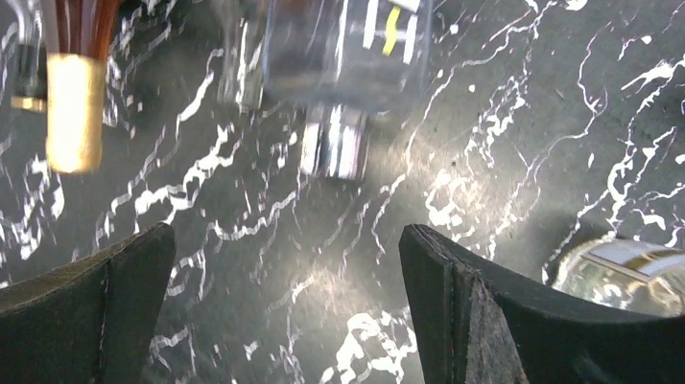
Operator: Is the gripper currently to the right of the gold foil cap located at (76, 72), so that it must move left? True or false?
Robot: True
